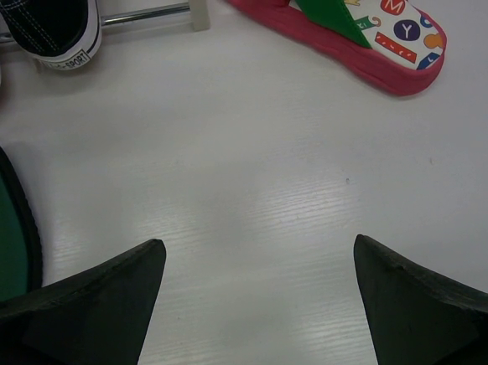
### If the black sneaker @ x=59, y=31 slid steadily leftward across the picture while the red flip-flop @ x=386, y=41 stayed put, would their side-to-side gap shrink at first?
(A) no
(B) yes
(A) no

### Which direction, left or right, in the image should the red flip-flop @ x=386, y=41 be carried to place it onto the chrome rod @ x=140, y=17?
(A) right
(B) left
(B) left

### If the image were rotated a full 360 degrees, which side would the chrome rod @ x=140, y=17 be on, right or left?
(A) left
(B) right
(A) left

